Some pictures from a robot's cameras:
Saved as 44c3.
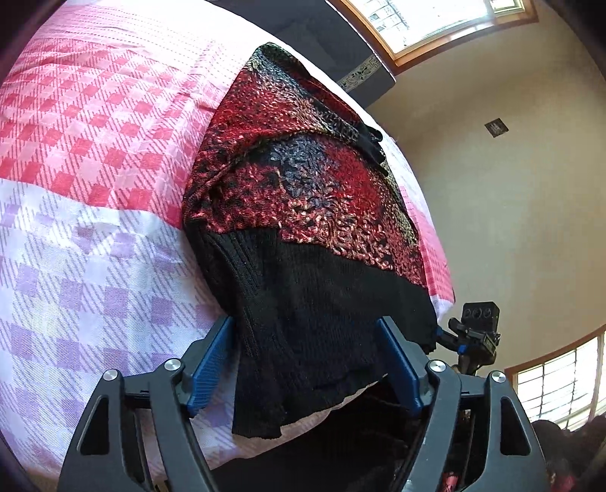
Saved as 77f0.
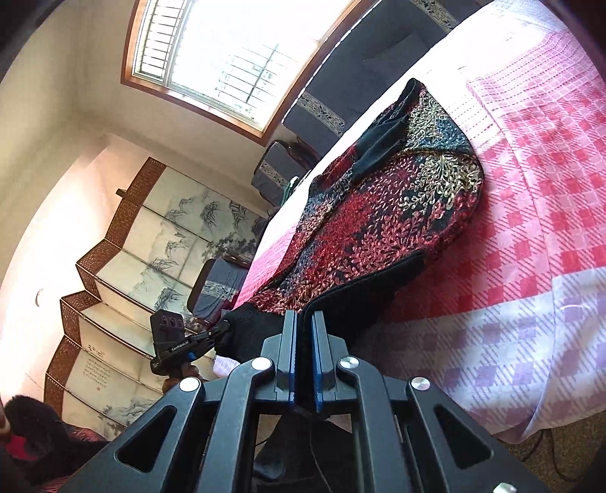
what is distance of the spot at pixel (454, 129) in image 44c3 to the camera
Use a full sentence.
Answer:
The distance from the camera to the spot at pixel (454, 129) in image 44c3 is 59.2 inches.
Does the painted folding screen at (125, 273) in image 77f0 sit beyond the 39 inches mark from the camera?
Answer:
Yes.
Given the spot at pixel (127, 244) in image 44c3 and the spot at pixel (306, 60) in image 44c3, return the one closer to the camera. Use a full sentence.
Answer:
Of the spot at pixel (127, 244) in image 44c3 and the spot at pixel (306, 60) in image 44c3, nearest the camera position is the spot at pixel (127, 244) in image 44c3.
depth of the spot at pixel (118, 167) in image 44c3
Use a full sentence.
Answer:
From the lens, the spot at pixel (118, 167) in image 44c3 is about 3.7 inches away.
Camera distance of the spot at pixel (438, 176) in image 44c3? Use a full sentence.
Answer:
The depth at the spot at pixel (438, 176) in image 44c3 is 63.7 inches.
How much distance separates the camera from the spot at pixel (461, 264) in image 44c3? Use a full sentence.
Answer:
Measured from the camera, the spot at pixel (461, 264) in image 44c3 is 56.4 inches away.
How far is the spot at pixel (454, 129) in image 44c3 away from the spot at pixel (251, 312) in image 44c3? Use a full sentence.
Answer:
As the crow flies, the spot at pixel (454, 129) in image 44c3 to the spot at pixel (251, 312) in image 44c3 is 88.7 inches.
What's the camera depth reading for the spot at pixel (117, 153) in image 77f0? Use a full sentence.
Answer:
From where the picture was taken, the spot at pixel (117, 153) in image 77f0 is about 72.5 inches away.
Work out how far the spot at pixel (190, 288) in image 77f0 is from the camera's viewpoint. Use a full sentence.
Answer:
The spot at pixel (190, 288) in image 77f0 appears at a camera distance of 83.7 inches.
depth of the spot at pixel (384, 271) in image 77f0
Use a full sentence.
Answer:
By my estimate, the spot at pixel (384, 271) in image 77f0 is 5.9 inches from the camera.
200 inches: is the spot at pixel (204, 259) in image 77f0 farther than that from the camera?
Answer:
No.
